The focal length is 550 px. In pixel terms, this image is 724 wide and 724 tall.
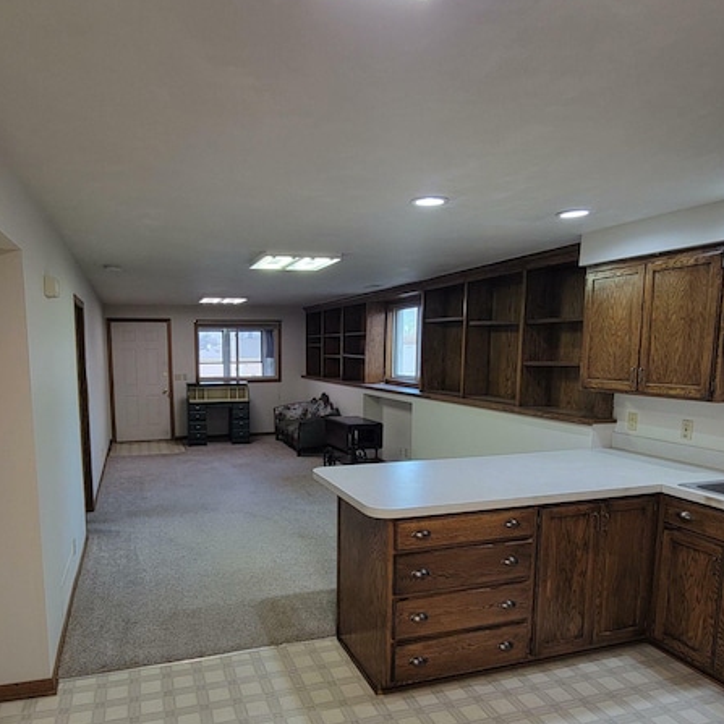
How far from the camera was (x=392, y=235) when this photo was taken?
3.61 metres

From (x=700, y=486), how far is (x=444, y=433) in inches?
100

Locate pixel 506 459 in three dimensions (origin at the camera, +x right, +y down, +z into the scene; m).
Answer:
(0.83, 0.59, 3.32)

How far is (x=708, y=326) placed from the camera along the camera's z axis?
300 centimetres

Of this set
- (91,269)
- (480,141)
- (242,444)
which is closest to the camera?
(480,141)

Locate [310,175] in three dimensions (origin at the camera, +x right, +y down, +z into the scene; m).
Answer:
(-0.23, -0.75, 2.34)

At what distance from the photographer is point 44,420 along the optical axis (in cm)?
251

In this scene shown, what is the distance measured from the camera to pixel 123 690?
2.25 metres

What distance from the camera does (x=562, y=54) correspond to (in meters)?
1.44

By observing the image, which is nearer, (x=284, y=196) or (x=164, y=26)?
(x=164, y=26)

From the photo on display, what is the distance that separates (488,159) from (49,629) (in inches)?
106

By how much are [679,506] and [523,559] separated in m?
0.83

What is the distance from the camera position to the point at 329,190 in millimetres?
2568

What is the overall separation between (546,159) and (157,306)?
736cm

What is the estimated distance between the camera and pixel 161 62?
137 centimetres

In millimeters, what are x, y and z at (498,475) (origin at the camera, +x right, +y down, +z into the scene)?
(689, 596, 2897)

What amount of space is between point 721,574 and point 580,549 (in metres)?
0.57

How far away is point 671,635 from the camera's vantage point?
2.79 metres

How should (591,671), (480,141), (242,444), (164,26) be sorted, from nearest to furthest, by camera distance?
(164,26) < (480,141) < (591,671) < (242,444)

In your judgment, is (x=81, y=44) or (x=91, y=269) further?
(x=91, y=269)

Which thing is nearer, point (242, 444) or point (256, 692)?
point (256, 692)

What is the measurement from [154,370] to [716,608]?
305 inches

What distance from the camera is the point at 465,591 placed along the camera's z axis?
8.00ft
